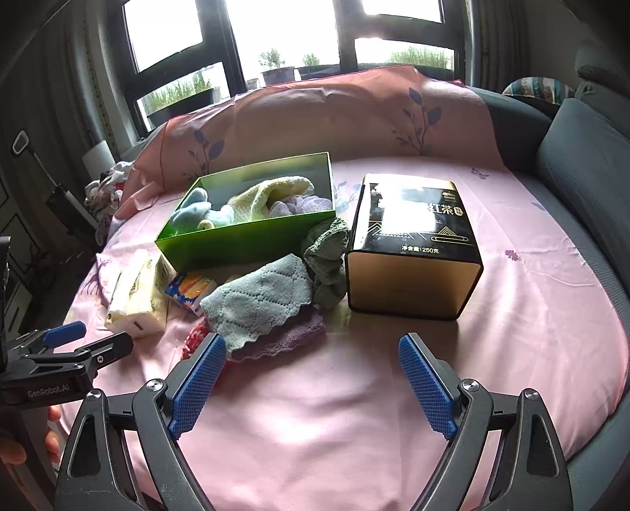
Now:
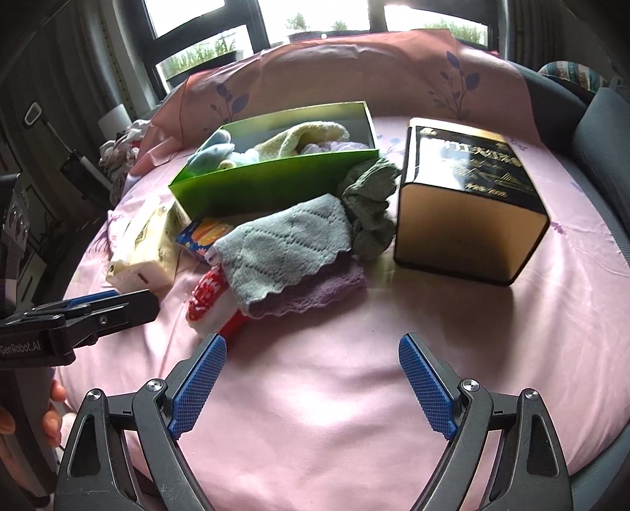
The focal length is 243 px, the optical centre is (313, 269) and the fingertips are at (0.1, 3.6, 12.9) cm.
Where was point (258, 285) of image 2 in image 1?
[237, 336]
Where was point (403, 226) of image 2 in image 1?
[353, 283]
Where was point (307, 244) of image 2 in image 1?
[275, 300]
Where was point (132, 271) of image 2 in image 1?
[128, 320]
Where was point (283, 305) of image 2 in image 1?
[258, 350]
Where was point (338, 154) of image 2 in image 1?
[300, 216]
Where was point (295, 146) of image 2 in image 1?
[265, 203]
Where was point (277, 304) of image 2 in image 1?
[254, 350]
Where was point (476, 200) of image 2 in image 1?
[412, 260]
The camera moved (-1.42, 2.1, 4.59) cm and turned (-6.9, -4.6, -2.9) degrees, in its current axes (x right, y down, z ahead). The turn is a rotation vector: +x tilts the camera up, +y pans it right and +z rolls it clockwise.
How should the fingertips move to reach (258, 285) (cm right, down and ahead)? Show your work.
Same point in image 1: (237, 336)
Lens distortion: too large to triangulate
Depth: about 17.4 cm
Right of the camera = (x - centre x) * depth / focal length = (258 - 313) * 17.4 / 243 = -3.9 cm
Down from the camera = (y - centre y) * depth / focal length = (285 - 269) * 17.4 / 243 = 1.1 cm
Offset = (right, down, depth) - fingertips = (-3.9, 1.1, 17.4) - (0.1, 3.6, 12.9) = (-4.0, -2.5, 4.5) cm
Between the fingers? no
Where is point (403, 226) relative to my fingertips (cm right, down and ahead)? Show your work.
Same point in image 1: (353, 283)
Lens distortion: too large to triangulate
Depth: about 17.8 cm
Right of the camera: about 7.0 cm
Down from the camera: about -3.3 cm
Offset = (right, down, depth) - fingertips = (7.0, -3.3, 17.8) - (0.1, 3.6, 12.9) = (6.9, -6.9, 4.9) cm
Between the fingers? no
